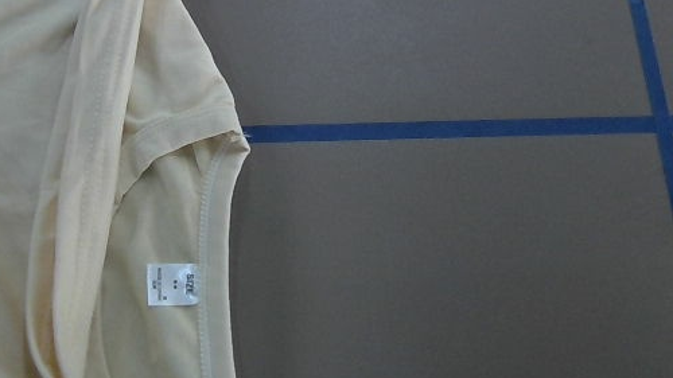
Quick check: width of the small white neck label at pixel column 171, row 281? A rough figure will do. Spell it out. twenty-five millimetres
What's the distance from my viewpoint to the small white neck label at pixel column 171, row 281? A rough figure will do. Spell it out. three hundred fourteen millimetres
